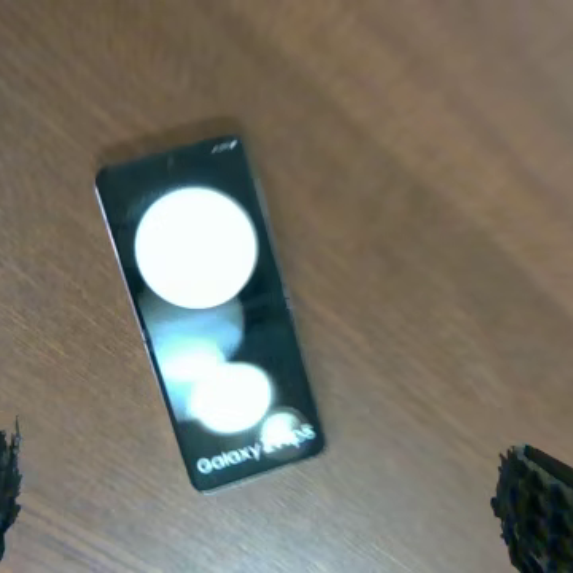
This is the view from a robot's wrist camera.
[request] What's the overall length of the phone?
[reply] About 6.5 inches.
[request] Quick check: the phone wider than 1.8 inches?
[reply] Yes.
